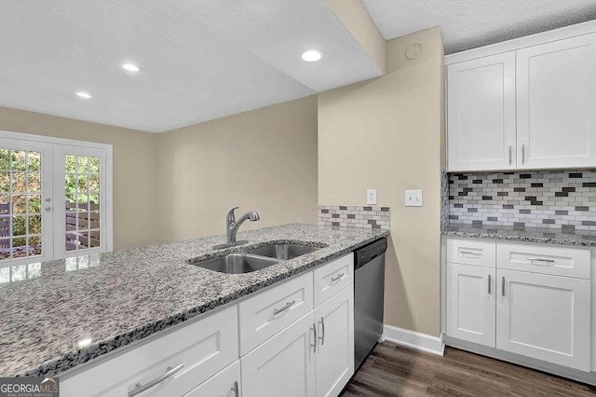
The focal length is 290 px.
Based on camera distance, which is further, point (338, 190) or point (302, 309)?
point (338, 190)

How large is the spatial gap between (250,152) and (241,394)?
339cm

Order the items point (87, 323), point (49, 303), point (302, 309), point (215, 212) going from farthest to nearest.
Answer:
point (215, 212), point (302, 309), point (49, 303), point (87, 323)

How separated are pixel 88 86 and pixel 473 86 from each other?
12.2ft

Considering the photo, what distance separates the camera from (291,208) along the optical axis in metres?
3.62

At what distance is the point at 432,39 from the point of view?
210cm

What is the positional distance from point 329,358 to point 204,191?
3707mm

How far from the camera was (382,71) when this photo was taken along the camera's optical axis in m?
2.25

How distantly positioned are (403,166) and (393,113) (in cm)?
43

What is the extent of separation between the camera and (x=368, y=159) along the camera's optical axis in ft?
7.85

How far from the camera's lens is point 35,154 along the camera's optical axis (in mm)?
4043

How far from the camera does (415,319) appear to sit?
2186 mm

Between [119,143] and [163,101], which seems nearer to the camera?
[163,101]

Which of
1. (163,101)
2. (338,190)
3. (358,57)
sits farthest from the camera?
(163,101)

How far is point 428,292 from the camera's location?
2145 mm

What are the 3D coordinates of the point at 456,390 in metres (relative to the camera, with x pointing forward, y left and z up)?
(1.71, -0.94, -1.14)

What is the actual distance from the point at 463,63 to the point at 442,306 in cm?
186

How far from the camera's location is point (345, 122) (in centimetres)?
250

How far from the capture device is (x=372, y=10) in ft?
6.31

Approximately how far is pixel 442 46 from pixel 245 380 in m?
2.59

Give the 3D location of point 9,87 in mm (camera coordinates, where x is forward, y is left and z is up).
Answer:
(3084, 3095, 1195)

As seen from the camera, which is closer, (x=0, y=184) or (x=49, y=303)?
(x=49, y=303)

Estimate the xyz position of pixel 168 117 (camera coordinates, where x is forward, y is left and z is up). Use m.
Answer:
(4.36, 1.97, 1.22)
